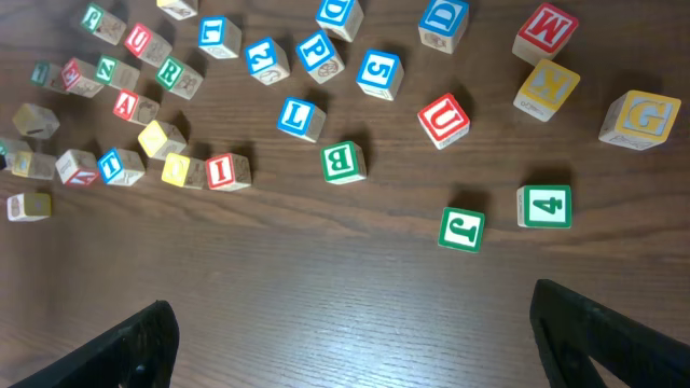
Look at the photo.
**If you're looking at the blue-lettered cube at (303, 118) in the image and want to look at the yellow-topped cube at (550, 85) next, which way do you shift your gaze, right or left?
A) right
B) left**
A) right

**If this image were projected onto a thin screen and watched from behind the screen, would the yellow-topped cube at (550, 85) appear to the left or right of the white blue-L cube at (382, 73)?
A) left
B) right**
A) left

